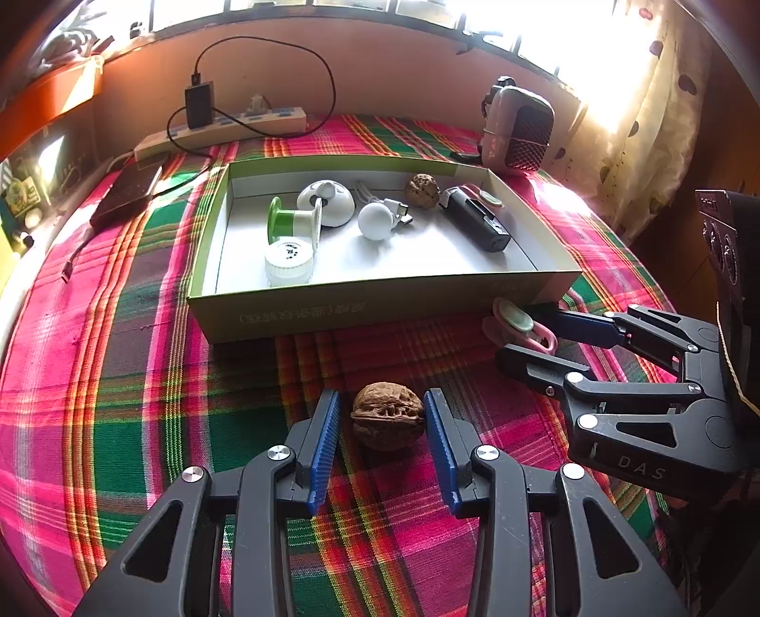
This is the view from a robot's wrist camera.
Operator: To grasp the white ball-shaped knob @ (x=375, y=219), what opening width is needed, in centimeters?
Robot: 2.4 centimeters
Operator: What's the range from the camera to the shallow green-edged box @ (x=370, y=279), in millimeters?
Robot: 124 millimeters
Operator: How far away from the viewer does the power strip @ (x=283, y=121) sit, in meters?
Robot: 0.309 meters
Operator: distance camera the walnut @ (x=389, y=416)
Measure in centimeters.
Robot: 10.6 centimeters
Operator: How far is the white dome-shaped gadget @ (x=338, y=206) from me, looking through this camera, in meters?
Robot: 0.191 meters
